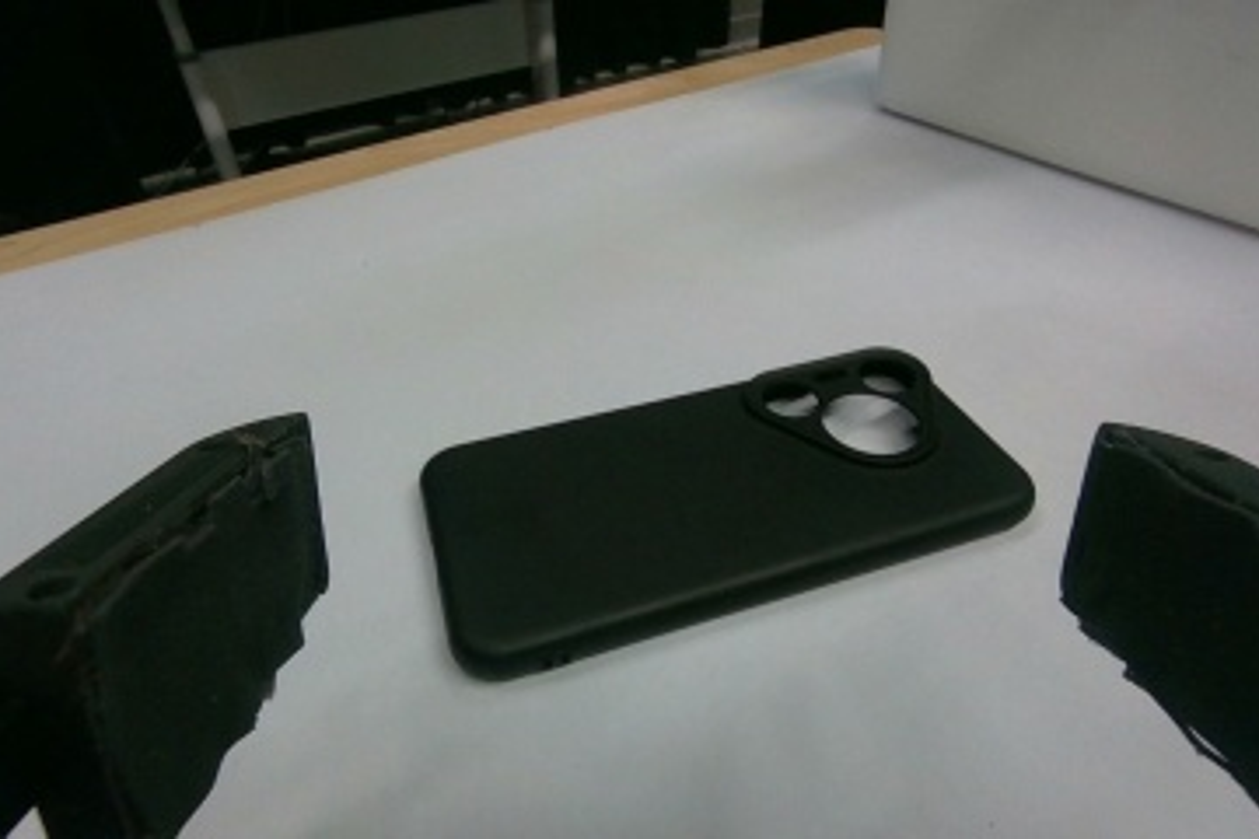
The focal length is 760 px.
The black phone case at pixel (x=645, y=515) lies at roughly 20.0 centimetres from the camera.
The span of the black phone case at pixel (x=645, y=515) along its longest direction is 16.0 centimetres.
